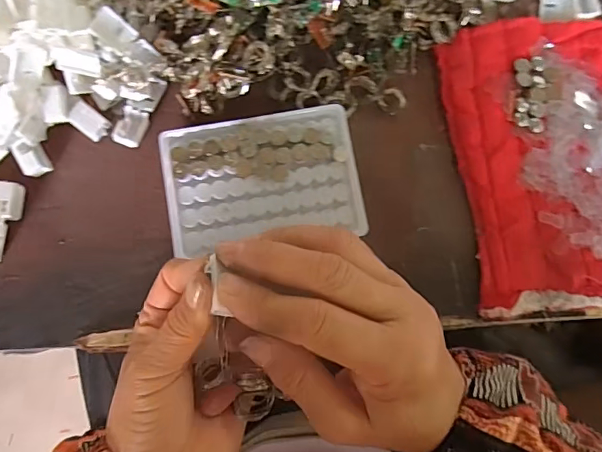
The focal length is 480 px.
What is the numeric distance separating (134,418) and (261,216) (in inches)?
5.96

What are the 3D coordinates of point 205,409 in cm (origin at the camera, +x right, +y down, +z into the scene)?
(-4.8, 9.3, 24.3)

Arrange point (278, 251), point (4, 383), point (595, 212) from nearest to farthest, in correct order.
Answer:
point (278, 251)
point (595, 212)
point (4, 383)

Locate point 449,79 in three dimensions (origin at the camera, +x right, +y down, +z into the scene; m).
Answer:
(0.110, -0.109, 0.362)

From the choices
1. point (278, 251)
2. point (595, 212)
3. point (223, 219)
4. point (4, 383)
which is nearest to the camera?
point (278, 251)

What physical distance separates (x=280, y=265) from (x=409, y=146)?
0.641 feet

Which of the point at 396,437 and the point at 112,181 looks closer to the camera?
the point at 396,437

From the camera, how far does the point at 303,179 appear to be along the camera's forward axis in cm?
33.2

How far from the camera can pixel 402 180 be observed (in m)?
0.36

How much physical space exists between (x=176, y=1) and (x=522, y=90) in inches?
10.08

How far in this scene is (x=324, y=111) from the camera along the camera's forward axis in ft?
1.11

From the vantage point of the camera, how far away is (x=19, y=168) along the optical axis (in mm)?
326

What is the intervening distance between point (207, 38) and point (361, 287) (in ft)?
0.67

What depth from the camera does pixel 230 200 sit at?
326mm

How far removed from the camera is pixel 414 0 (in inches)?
13.51

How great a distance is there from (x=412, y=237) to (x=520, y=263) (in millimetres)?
76

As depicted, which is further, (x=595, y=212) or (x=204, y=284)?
(x=595, y=212)

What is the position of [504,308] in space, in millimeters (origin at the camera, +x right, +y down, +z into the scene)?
(140, 56, 342)

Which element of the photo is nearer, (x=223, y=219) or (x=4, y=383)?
(x=223, y=219)

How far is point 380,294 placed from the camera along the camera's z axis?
0.21 m

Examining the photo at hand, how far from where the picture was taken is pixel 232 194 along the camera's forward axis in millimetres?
327

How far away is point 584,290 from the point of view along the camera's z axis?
35.1cm

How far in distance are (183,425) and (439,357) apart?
0.406 feet
